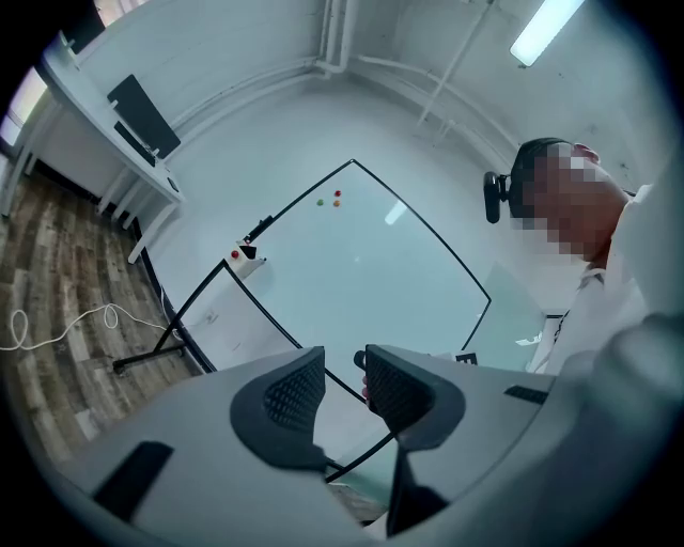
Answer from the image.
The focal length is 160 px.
From where this photo was taken, how far away is point x=378, y=334 (centimeters)? Roughly is fine. Leave out the unit.
68
At what distance from the camera does point x=193, y=260 appear (centimeters)? Roughly is fine. Leave out the unit.
99
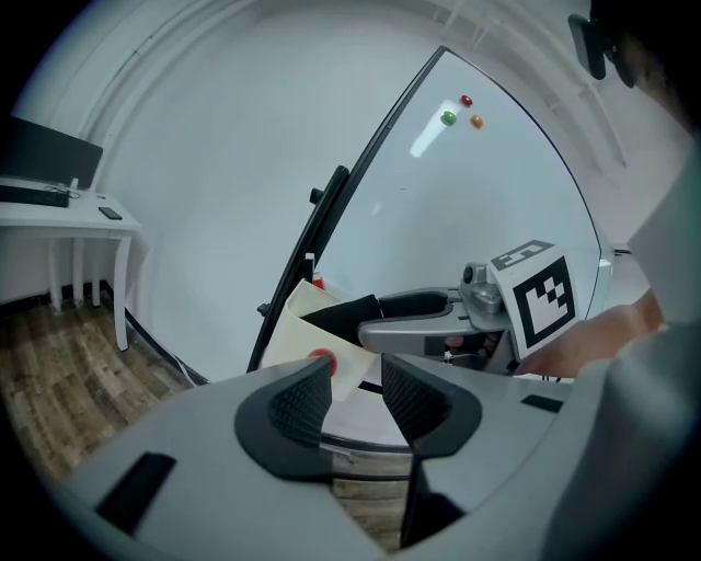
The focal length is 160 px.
From where this photo was taken, how far away is point x=217, y=243 (centimeters)? Roughly is fine. Leave out the unit.
24
At what distance from the camera does point x=218, y=319 appear (centimeters)? Roughly is fine. Leave out the unit.
26
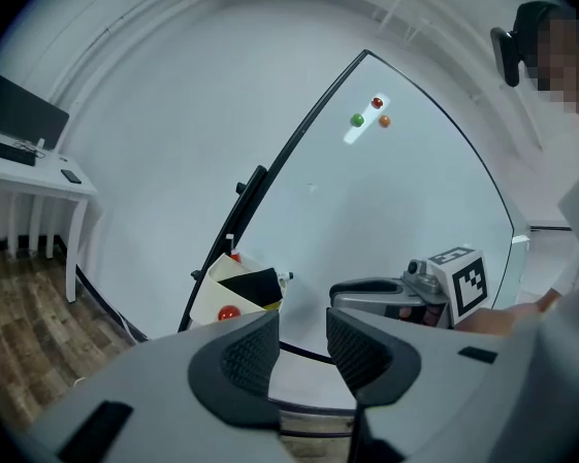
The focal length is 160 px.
From where this photo was taken, how far away is point x=275, y=232 (centimeters)? Roughly is fine. Leave out the unit.
30
At what distance from the camera does point x=417, y=141 appear (centimeters)? Roughly is fine. Leave out the unit.
31
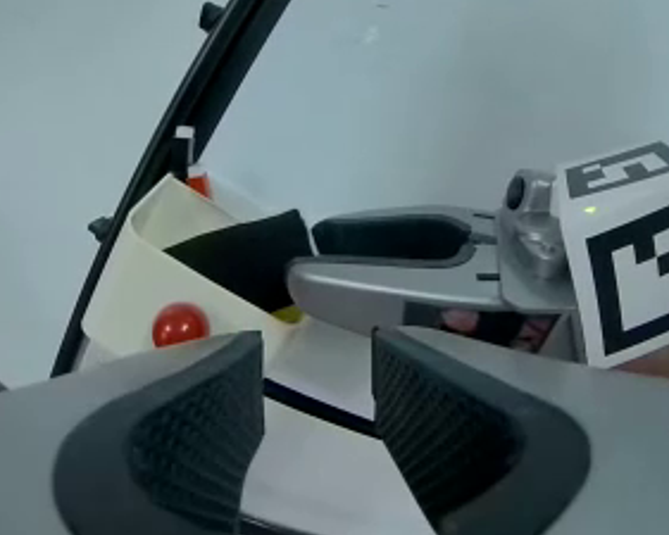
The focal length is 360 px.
From where this photo was taken, how far away is point x=284, y=229 (centimeters)? Roughly is fine. Leave out the unit.
21
At what distance from the camera does point x=494, y=403 appear (centimeters)? Roughly is fine. Leave out the unit.
8
